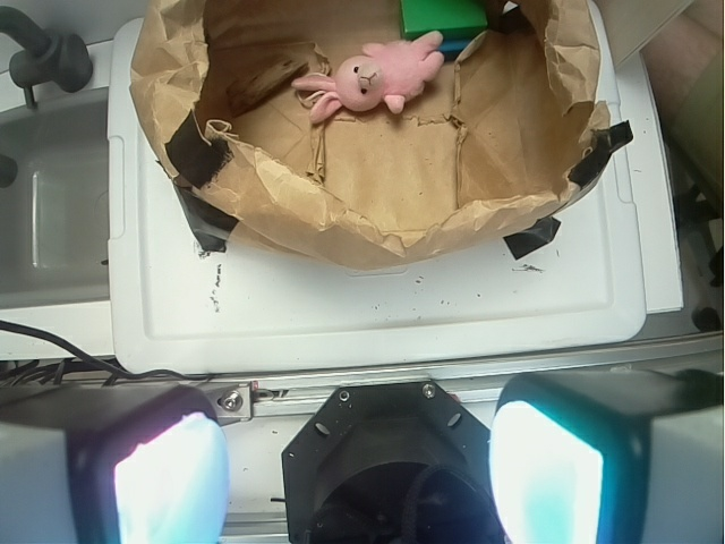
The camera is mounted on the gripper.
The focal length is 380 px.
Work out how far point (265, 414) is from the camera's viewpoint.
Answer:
That's 28 centimetres.
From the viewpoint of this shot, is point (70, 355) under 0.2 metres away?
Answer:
Nope
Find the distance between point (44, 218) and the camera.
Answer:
Depth: 29 centimetres.
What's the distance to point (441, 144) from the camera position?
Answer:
Its depth is about 29 centimetres.
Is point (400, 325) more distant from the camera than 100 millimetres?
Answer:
Yep
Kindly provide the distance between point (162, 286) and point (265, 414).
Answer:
I'd say 13 centimetres.
